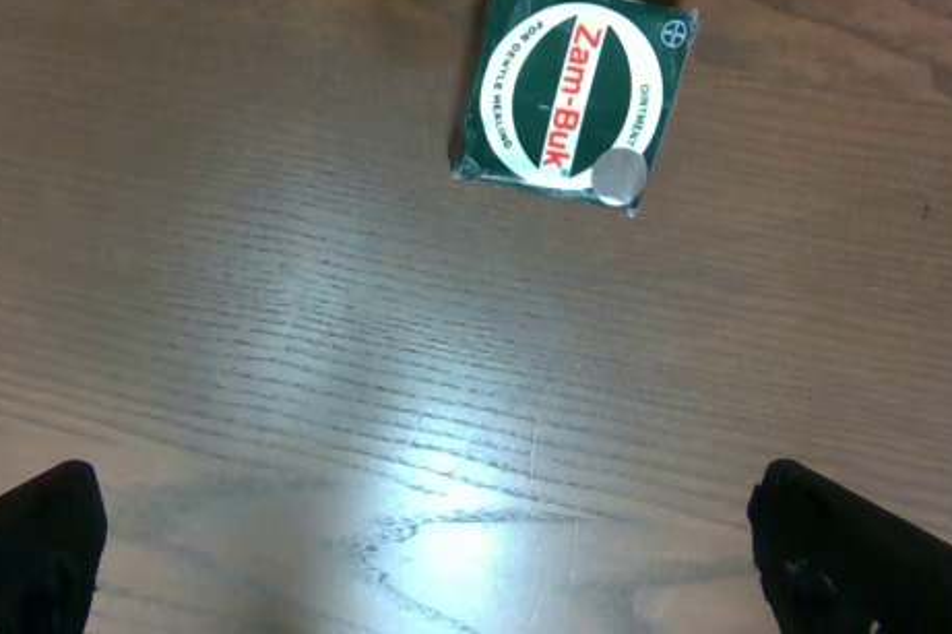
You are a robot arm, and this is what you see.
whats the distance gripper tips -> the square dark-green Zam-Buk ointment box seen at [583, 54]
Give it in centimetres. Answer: 15.0 cm
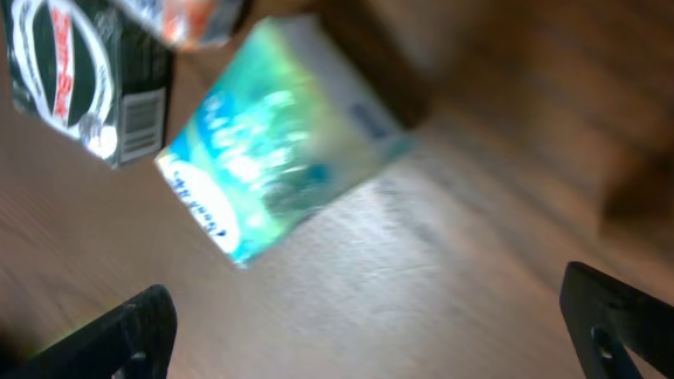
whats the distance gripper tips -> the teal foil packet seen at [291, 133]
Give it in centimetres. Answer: 4.7 cm
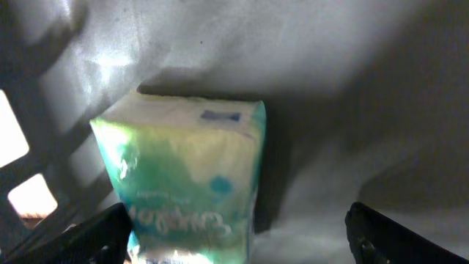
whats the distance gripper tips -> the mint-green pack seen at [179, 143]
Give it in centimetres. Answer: 4.4 cm
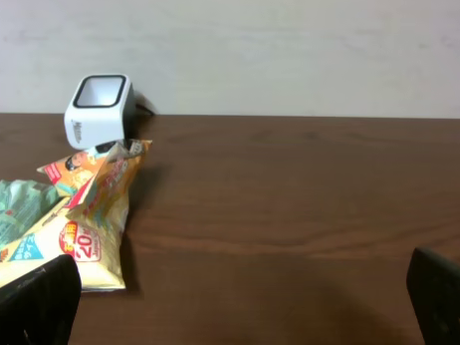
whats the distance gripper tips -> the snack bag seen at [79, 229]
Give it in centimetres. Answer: 21.3 cm
